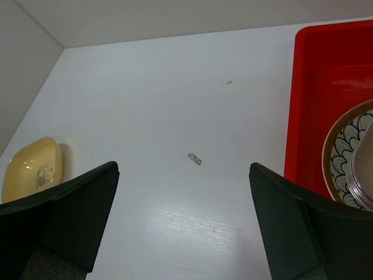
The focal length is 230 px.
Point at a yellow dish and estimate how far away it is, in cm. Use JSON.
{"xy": [30, 168], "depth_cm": 51.0}
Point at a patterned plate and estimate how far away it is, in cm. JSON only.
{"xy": [344, 154], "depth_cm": 29.8}
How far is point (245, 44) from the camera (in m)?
0.48
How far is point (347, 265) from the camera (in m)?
0.06
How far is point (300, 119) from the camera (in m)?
0.29
